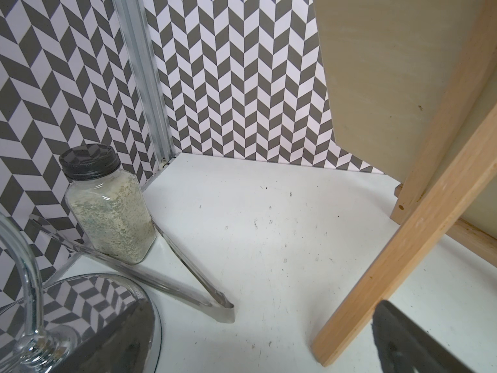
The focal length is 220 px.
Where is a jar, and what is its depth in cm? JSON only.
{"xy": [103, 197], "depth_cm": 22.3}
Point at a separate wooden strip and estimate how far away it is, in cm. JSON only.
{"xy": [466, 178], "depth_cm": 11.4}
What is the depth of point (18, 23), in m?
0.249
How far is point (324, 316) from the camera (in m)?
0.219
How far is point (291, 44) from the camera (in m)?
0.396
